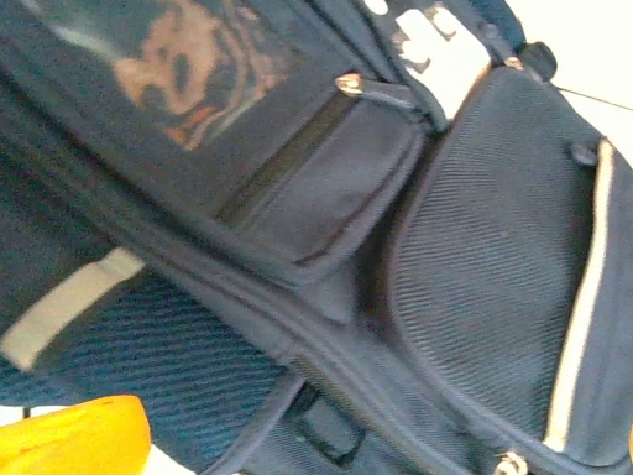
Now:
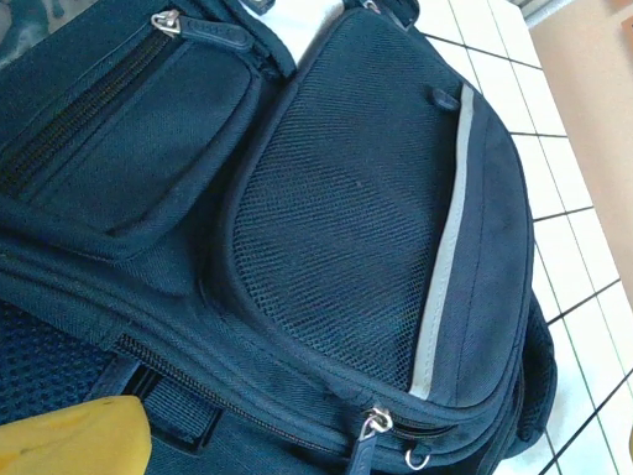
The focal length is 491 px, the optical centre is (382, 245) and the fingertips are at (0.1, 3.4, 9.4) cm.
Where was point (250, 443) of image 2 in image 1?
[387, 467]
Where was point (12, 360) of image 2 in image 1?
[215, 364]
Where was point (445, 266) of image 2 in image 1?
[583, 319]
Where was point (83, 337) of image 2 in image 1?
[267, 351]
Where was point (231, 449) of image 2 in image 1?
[371, 470]
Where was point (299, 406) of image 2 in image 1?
[436, 440]
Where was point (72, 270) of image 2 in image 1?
[264, 293]
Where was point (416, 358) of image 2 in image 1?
[552, 408]
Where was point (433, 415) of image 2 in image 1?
[565, 468]
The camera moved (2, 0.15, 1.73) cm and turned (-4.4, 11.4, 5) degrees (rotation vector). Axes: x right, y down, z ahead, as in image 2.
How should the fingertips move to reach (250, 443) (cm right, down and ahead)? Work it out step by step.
Match in image 1: (387, 467)
Lens distortion: small
Without the rotation = (387, 467) rotated by (4.4, -11.4, -5) degrees = (307, 429)
Parallax in x = 307 - 250 = 57 px
Pixels from centre = 307 - 382 = -75 px
Depth = (focal length · move right - pixels from centre · move ahead) / parallax = (491 · 2 - (-75) · 1.73) / 57 = (982 - (-129.75)) / 57 = 1111.75 / 57 = 19.5 cm
Right of the camera = (x - centre x) · depth / focal length = (250 - 382) · 19.5 / 491 = -5.2 cm
Down from the camera = (y - centre y) · depth / focal length = (443 - 245) · 19.5 / 491 = 7.9 cm
From the fingertips = (right, down, depth) - fingertips = (-5.2, 7.9, 19.5) - (0.1, 3.4, 9.4) = (-5.3, 4.5, 10.1) cm
Between the fingers? no
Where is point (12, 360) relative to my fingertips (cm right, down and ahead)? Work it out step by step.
Match in image 1: (215, 364)
Lens distortion: small
Without the rotation = (215, 364) rotated by (4.4, -11.4, -5) degrees = (111, 353)
Parallax in x = 111 - 12 = 99 px
Pixels from centre = 111 - 382 = -271 px
Depth = (focal length · move right - pixels from centre · move ahead) / parallax = (491 · 2 - (-271) · 1.73) / 99 = (982 - (-468.83)) / 99 = 1450.83 / 99 = 14.7 cm
Right of the camera = (x - centre x) · depth / focal length = (12 - 382) · 14.7 / 491 = -11.1 cm
Down from the camera = (y - centre y) · depth / focal length = (360 - 245) · 14.7 / 491 = 3.4 cm
From the fingertips = (right, down, depth) - fingertips = (-11.1, 3.4, 14.7) - (0.1, 3.4, 9.4) = (-11.2, 0.0, 5.3) cm
Between the fingers? no
